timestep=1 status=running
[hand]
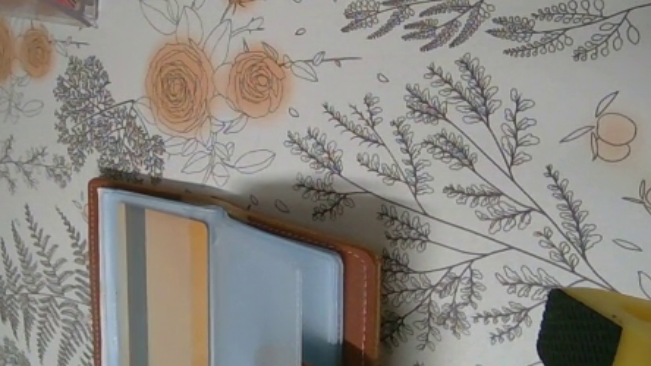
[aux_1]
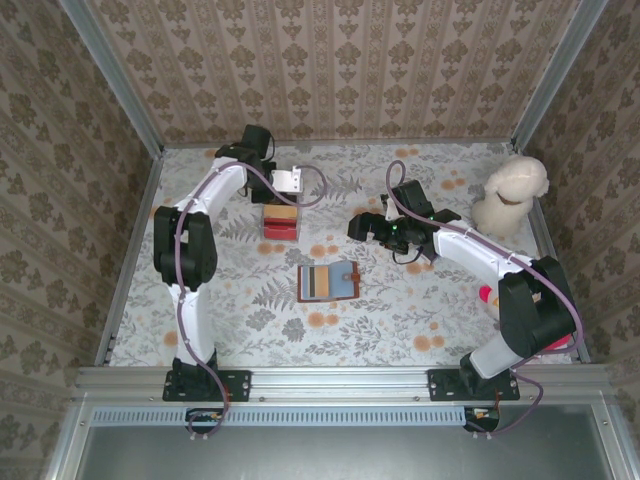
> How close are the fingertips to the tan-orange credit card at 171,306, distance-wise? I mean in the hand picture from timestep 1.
162 millimetres.
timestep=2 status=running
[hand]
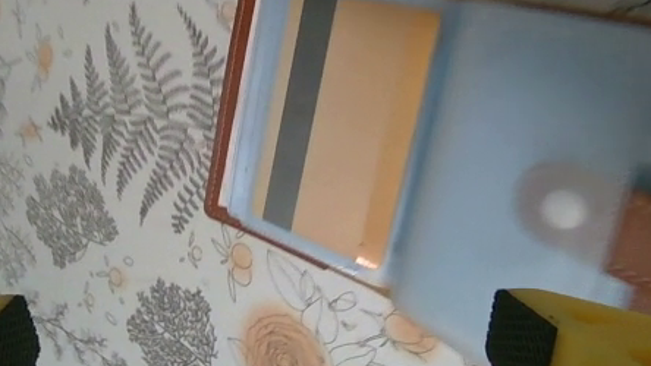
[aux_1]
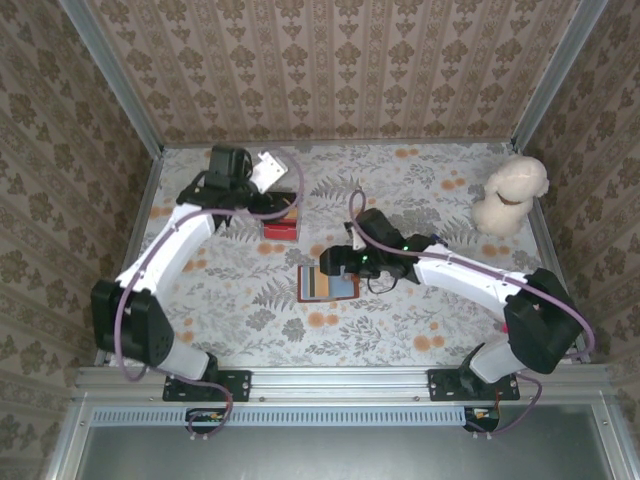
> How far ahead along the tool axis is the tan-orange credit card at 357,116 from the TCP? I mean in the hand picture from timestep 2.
98 millimetres.
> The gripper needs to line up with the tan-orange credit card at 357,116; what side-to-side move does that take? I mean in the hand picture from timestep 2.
32 millimetres to the right.
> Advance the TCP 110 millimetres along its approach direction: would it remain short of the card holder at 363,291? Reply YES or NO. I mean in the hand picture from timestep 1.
NO.
